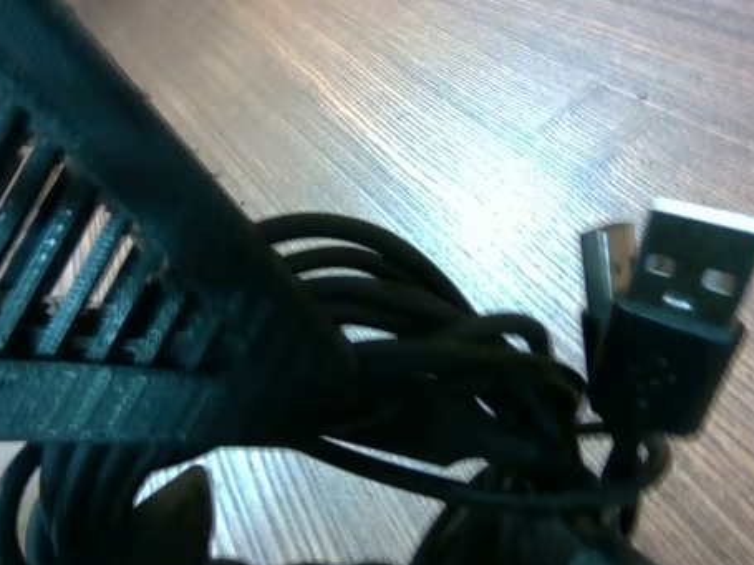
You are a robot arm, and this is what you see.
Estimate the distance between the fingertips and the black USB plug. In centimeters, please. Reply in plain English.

Right now, the black USB plug is 5.6 cm from the gripper tips.

